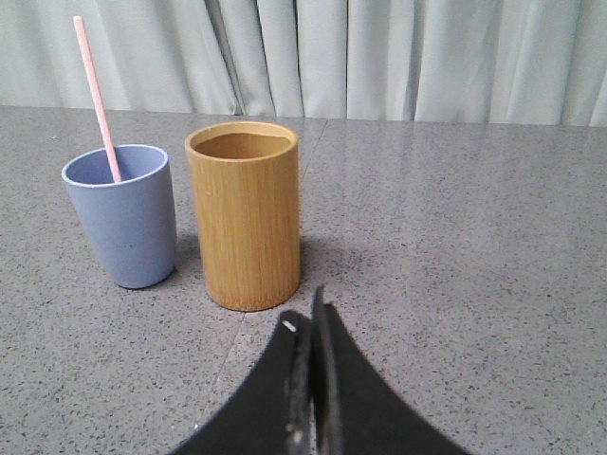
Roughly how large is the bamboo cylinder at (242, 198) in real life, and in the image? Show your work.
Real span ≈ 15.0 cm
Opposite edges: (241, 121), (244, 310)
Apparent span = √((244 − 241)² + (310 − 121)²) = 189 px
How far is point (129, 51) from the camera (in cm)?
77.9
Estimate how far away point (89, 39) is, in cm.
79.0
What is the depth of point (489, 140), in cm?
66.7
